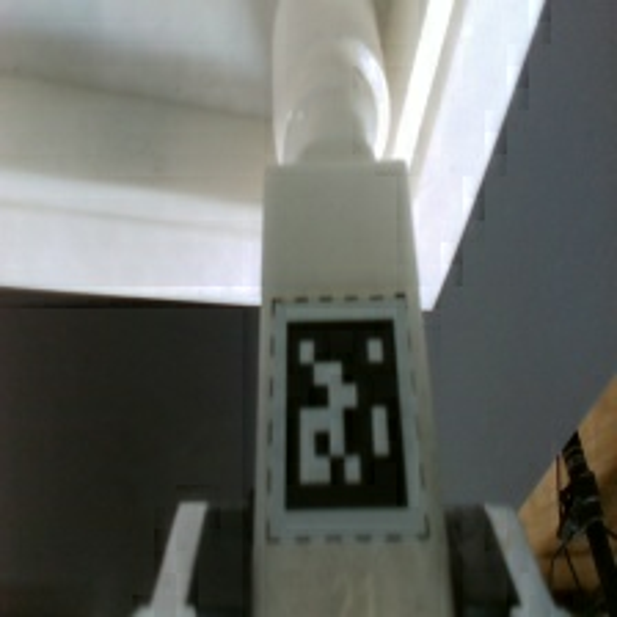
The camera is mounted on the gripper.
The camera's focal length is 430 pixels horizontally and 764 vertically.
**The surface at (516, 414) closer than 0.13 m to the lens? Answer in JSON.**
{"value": false}

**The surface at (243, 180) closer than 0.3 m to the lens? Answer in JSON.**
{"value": true}

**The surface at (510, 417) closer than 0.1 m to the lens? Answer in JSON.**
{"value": false}

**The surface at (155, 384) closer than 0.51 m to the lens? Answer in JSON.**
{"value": true}

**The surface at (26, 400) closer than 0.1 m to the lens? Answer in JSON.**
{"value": false}

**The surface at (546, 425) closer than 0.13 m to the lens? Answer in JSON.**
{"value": false}

